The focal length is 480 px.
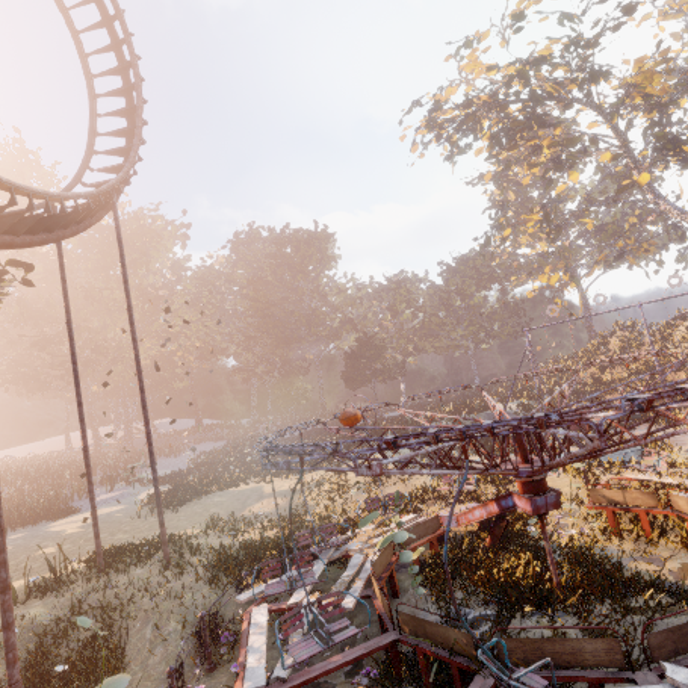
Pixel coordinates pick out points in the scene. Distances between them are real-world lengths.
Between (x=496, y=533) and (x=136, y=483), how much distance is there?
32.1m

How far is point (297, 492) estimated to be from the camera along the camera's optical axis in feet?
75.1

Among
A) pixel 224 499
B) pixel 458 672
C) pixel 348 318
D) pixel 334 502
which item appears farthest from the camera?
pixel 348 318

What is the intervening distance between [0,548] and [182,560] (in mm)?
7457

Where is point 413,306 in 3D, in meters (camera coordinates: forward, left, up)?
(75.66, -10.77, 6.08)

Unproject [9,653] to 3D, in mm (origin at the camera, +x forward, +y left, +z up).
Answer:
(7118, 4862, -4483)

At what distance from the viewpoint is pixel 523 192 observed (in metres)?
60.9

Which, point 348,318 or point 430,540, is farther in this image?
point 348,318

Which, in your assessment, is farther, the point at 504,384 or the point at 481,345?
the point at 481,345

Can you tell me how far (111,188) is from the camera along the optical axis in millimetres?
14929

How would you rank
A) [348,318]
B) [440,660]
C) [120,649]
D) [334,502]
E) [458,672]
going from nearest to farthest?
1. [458,672]
2. [440,660]
3. [120,649]
4. [334,502]
5. [348,318]

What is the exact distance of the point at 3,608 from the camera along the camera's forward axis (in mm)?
7164

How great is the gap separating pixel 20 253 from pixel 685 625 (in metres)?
63.1

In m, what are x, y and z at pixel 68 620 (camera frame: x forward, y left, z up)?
(12.31, 6.93, -6.91)

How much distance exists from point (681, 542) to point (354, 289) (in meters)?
61.3

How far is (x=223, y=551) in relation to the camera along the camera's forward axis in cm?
1489

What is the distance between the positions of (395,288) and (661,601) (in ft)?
220

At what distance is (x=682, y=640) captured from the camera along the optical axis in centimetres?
620

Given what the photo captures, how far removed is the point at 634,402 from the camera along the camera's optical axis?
15.4 feet

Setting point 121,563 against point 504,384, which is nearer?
point 121,563

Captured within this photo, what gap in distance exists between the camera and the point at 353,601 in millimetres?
9463

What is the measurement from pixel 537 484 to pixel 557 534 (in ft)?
14.6

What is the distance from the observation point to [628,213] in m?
57.1
